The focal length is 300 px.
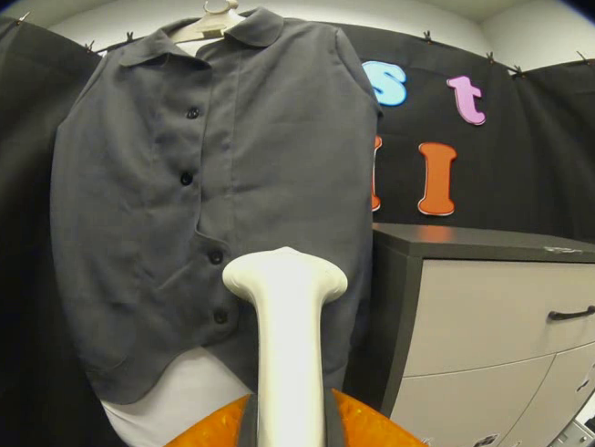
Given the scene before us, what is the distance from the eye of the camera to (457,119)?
3.388ft

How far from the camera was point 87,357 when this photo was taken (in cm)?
31.3

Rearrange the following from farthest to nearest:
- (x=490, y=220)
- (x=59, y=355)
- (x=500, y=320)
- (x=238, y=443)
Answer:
1. (x=490, y=220)
2. (x=59, y=355)
3. (x=500, y=320)
4. (x=238, y=443)

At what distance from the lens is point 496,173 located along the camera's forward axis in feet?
3.48

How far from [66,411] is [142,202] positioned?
88.3cm

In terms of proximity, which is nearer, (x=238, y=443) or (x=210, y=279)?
(x=238, y=443)

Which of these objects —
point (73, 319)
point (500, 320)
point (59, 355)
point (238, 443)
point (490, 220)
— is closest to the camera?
point (238, 443)

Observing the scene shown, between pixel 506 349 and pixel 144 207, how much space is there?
0.50 metres

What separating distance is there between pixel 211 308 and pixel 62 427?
91.0 centimetres

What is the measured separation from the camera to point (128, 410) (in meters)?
0.30

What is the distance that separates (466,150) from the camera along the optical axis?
1046 millimetres

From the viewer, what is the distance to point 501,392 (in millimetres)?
283

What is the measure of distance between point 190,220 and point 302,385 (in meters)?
0.26

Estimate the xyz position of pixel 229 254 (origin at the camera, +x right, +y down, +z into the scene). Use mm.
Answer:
(-75, 38, 321)

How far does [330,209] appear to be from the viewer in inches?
13.24

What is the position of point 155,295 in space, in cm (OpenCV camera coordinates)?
(-16.9, 9.1, 31.6)

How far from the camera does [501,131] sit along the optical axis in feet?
3.42

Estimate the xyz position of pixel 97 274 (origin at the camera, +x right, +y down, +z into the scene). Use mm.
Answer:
(-262, 64, 322)

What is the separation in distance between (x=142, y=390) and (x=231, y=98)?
0.46 m

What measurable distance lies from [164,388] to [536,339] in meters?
0.51

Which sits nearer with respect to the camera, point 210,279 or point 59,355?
point 210,279

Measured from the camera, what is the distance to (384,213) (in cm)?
105.9

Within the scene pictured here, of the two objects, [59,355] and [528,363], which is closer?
[528,363]
